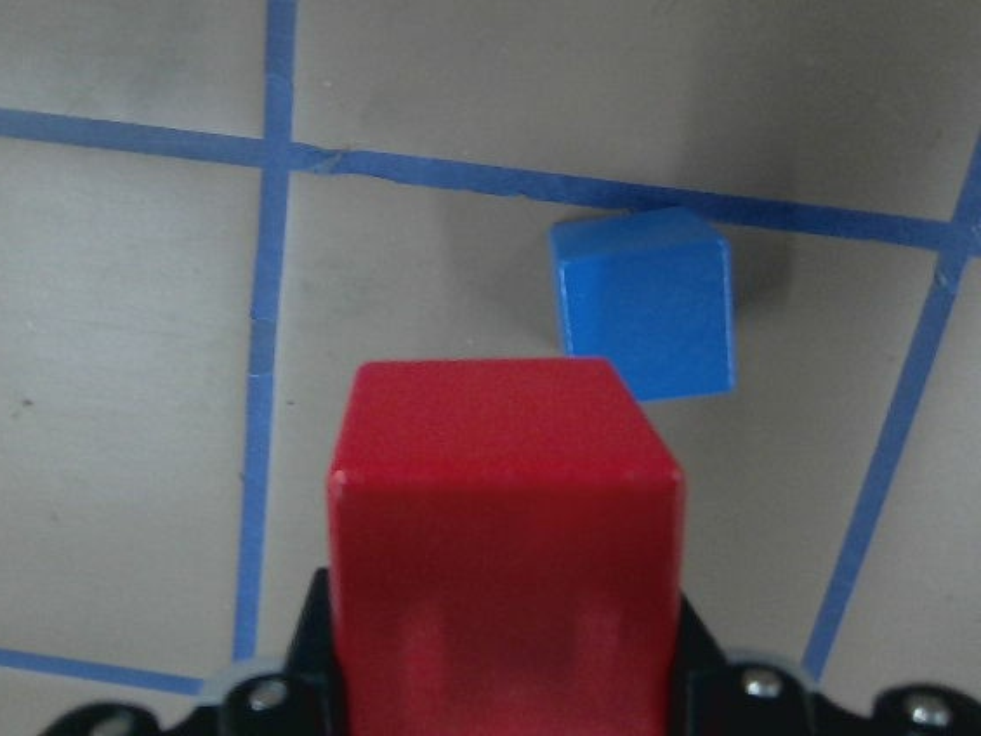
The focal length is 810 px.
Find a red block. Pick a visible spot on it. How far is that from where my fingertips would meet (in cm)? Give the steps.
Where the fingertips would meet: at (488, 610), depth ≈ 16.0 cm
Red block: at (507, 492), depth ≈ 11.5 cm
Forward = object depth − fingertip depth = 11.5 − 16.0 = -4.5 cm
Right of the fingertips ≈ -0.1 cm
Down from the fingertips ≈ -3.3 cm
Total distance = √(forward² + right² + down²) = √((-4.5)² + (-0.1)² + (-3.3)²) = 5.6 cm
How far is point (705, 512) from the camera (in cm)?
31.5
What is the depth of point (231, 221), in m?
0.290
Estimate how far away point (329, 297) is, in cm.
29.7
